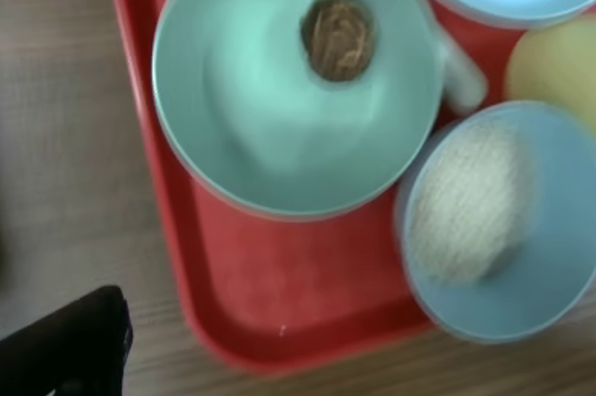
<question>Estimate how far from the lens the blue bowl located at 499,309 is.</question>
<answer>about 26.6 cm</answer>
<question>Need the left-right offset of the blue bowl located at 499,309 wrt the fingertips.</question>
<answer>6.8 cm to the right</answer>
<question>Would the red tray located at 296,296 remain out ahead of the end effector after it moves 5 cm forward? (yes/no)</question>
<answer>yes</answer>
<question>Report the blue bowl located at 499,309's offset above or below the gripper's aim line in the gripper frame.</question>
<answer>12.9 cm down</answer>
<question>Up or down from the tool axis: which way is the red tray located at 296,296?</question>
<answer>down</answer>
